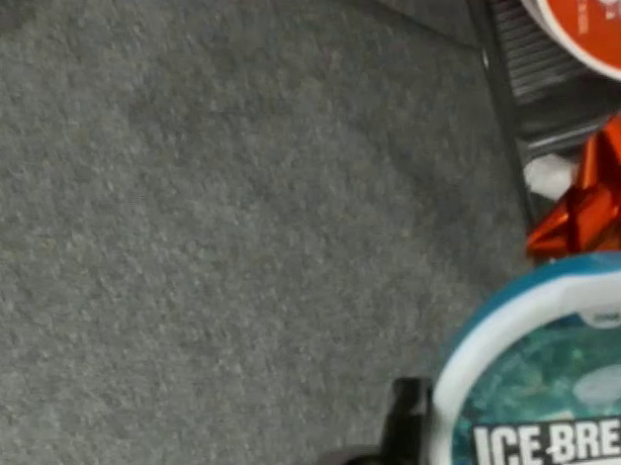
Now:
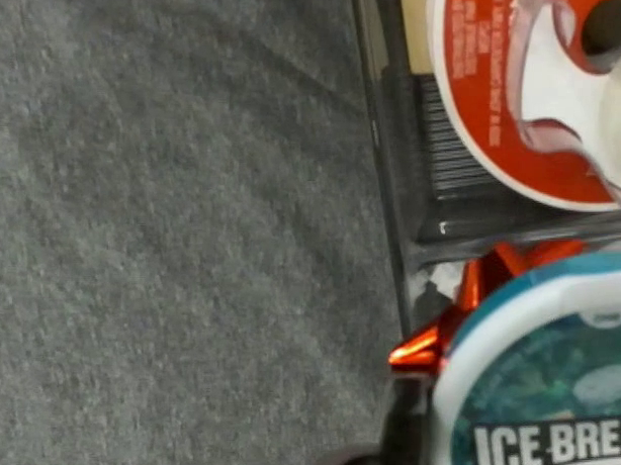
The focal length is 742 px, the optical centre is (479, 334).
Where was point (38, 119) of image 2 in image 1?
[143, 93]
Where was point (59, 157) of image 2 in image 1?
[165, 126]
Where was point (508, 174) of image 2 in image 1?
[597, 59]
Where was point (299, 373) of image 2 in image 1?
[410, 294]
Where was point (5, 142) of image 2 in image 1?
[115, 120]
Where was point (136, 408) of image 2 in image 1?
[267, 352]
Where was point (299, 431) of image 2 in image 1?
[418, 348]
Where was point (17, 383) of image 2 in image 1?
[157, 347]
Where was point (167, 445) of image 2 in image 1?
[301, 380]
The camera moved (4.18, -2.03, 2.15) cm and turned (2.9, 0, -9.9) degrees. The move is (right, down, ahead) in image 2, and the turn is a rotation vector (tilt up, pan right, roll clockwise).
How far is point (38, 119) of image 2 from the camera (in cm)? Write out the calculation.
Match in image 1: (143, 93)
Lens distortion: small
With the camera's turn undone = (143, 93) rotated by (-2.9, 0, 9.9) degrees = (191, 81)
Shift in x = 191 - 38 = 153 px
Pixels from centre = 191 - 479 = -288 px
Depth = (focal length * move right - pixels from centre * move ahead) / shift = (742 * 4.18 - (-288) * 2.15) / 153 = (3101.56 - (-619.2)) / 153 = 3720.76 / 153 = 24.3 cm
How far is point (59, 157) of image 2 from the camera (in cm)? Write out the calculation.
Match in image 1: (165, 126)
Lens distortion: small
With the camera's turn undone = (165, 126) rotated by (-2.9, 0, 9.9) degrees = (206, 116)
Shift in x = 206 - 59 = 147 px
Pixels from centre = 206 - 479 = -273 px
Depth = (focal length * move right - pixels from centre * move ahead) / shift = (742 * 4.18 - (-273) * 2.15) / 147 = (3101.56 - (-586.95)) / 147 = 3688.51 / 147 = 25.1 cm
